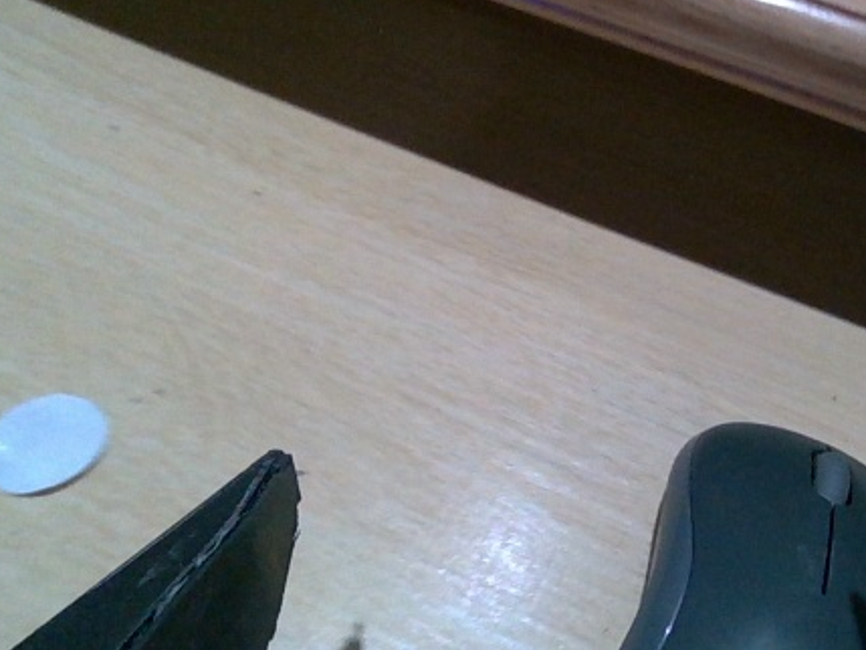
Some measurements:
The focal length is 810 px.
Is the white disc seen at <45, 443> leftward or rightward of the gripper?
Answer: left
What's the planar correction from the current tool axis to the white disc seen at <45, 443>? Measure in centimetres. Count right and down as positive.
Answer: (-11.9, 4.4)
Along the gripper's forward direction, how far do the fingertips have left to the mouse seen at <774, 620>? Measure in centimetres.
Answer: 1.3
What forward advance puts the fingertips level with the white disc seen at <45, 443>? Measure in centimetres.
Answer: 6.0
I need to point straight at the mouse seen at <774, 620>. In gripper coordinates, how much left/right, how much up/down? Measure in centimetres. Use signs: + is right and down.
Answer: (2.9, 4.3)
